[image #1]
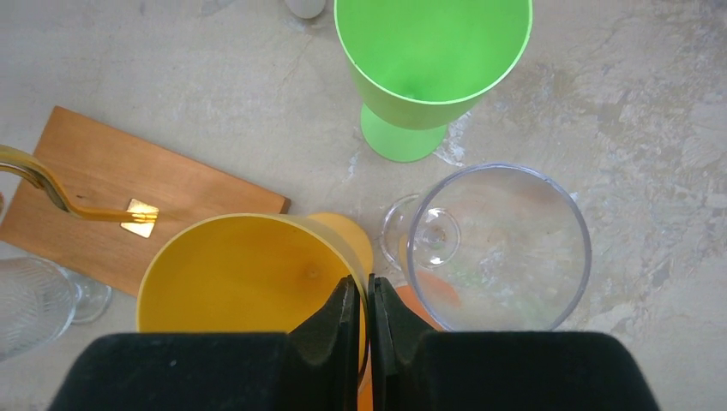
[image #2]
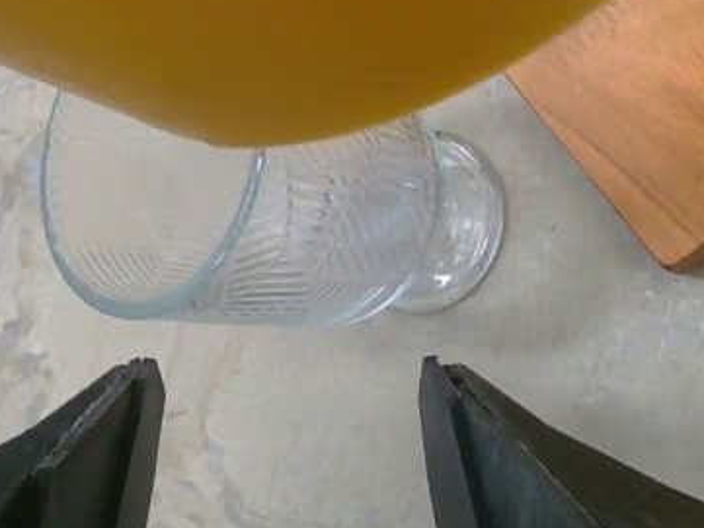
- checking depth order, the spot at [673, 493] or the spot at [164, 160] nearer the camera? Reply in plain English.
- Closer: the spot at [673, 493]
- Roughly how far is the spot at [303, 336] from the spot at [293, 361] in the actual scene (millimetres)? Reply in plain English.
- My estimate is 9 mm.
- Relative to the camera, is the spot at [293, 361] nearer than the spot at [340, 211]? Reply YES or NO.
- NO.
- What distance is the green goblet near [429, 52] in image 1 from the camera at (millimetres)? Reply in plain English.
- That's 233 mm.
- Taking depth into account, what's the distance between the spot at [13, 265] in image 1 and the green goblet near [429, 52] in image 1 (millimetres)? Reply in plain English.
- Looks like 305 mm.
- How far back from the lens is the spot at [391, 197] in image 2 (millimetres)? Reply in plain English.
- Around 197 mm.
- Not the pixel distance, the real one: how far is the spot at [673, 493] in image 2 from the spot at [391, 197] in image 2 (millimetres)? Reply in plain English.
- Straight line: 115 mm.
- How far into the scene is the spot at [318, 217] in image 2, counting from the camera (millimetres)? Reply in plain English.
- Estimated at 178 mm.
